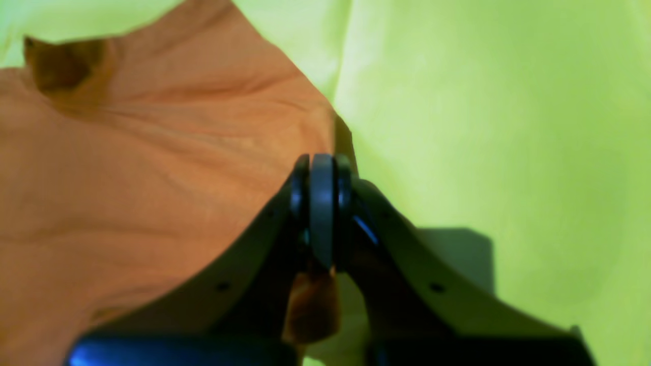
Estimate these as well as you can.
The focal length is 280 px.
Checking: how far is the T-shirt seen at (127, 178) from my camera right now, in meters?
Its depth is about 0.150 m.

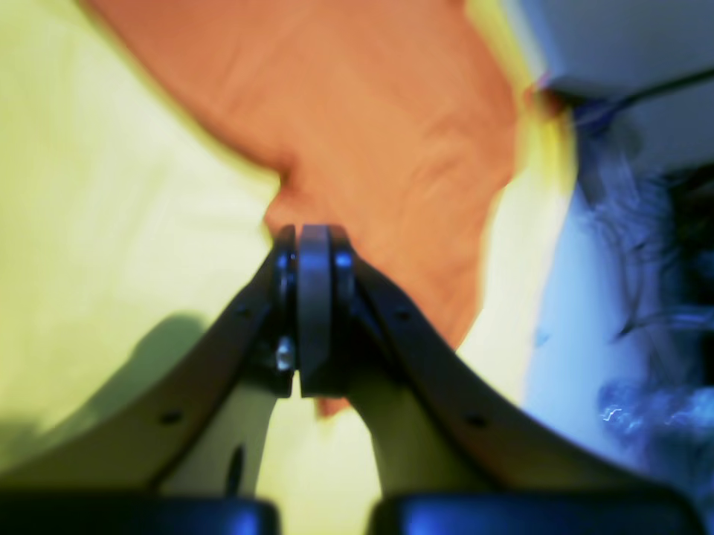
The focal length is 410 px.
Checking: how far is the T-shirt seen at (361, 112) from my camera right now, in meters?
Its depth is about 0.298 m.

